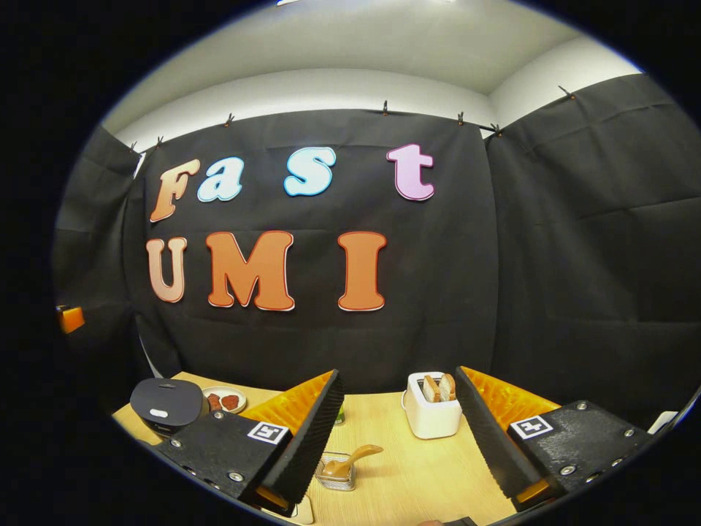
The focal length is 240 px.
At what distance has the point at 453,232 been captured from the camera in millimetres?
797

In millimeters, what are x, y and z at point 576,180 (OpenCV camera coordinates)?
(705, -321, 433)

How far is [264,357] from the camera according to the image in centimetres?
78.9

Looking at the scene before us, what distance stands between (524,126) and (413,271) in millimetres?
884

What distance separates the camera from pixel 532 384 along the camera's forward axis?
1.689 feet

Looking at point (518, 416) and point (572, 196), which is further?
point (572, 196)

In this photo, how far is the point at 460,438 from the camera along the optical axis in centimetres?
39.3

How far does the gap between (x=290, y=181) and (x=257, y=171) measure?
164 mm

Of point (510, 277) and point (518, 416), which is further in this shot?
point (510, 277)

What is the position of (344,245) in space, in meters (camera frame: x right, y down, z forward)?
(-0.022, -0.069, 0.799)

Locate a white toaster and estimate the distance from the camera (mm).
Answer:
(433,406), 411 mm

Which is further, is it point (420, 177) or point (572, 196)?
point (420, 177)

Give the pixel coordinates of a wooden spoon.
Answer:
[350,461]

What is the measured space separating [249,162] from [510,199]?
1074 millimetres

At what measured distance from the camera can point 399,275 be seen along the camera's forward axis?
802 mm

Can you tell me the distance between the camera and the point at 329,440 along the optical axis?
1.521ft

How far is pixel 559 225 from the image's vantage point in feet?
1.708

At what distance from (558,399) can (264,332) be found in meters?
1.073

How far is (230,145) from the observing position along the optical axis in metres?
0.815
